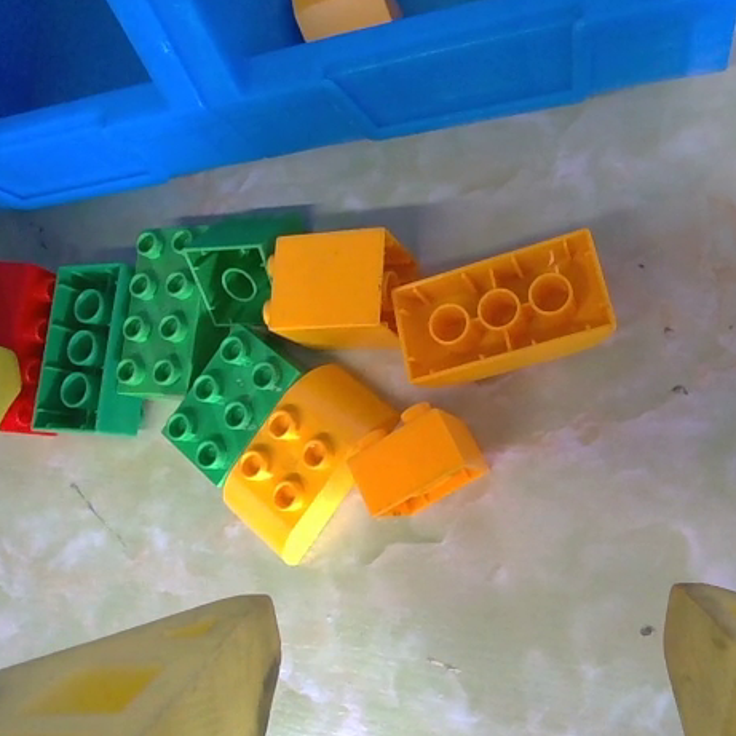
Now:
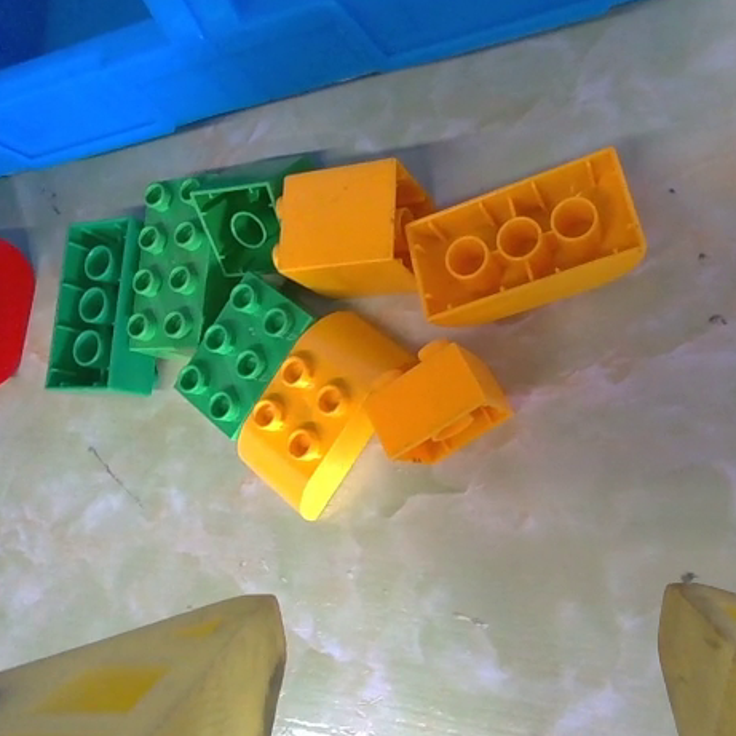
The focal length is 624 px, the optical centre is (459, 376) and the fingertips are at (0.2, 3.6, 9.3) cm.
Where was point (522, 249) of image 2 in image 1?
[502, 319]
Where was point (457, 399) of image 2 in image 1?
[437, 462]
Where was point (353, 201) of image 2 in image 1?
[342, 266]
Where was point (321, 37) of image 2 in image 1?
[317, 111]
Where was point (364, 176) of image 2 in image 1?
[354, 242]
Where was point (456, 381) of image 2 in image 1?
[437, 444]
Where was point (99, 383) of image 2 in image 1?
[87, 426]
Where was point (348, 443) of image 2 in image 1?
[331, 493]
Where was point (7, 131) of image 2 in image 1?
[2, 175]
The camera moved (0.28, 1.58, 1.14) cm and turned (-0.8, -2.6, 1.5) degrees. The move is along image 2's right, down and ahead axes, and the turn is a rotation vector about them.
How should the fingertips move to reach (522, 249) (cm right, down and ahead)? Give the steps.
Match in image 1: (502, 319)
Lens distortion: small
With the camera's turn undone = (502, 319) rotated by (0.8, 2.6, -1.5) degrees = (529, 308)
Disparity in y = 308 - 249 = 59 px
Pixels from centre = 308 - 376 = -68 px
Depth = (focal length × move down - pixels from centre × move ahead) / disparity = (624 × 1.58 - (-68) × 1.14) / 59 = (985.92 - (-77.52)) / 59 = 1063.44 / 59 = 18.0 cm
Right of the camera = (x - centre x) × depth / focal length = (522 - 459) × 18.0 / 624 = 1.8 cm
Down from the camera = (y - centre y) × depth / focal length = (249 - 376) × 18.0 / 624 = -3.7 cm
Offset = (right, down, depth) - fingertips = (1.8, -3.7, 18.0) - (0.2, 3.6, 9.3) = (1.6, -7.3, 8.7) cm
If I closed now, would that point be between the fingertips? no
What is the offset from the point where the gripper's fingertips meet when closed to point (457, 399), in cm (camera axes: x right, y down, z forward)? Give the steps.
Match in image 1: (437, 462)
Lens distortion: small
With the camera's turn undone = (437, 462) rotated by (0.8, 2.6, -1.5) degrees = (467, 453)
Disparity in y = 453 - 399 = 54 px
Pixels from centre = 453 - 376 = 77 px
Depth = (focal length × move down - pixels from centre × move ahead) / disparity = (624 × 1.58 - 77 × 1.14) / 54 = (985.92 - 87.78) / 54 = 898.14 / 54 = 16.6 cm
Right of the camera = (x - centre x) × depth / focal length = (457 - 459) × 16.6 / 624 = -0.1 cm
Down from the camera = (y - centre y) × depth / focal length = (399 - 376) × 16.6 / 624 = 0.6 cm
Offset = (right, down, depth) - fingertips = (-0.1, 0.6, 16.6) - (0.2, 3.6, 9.3) = (-0.3, -3.0, 7.3) cm
If I closed now, would that point be between the fingertips? no
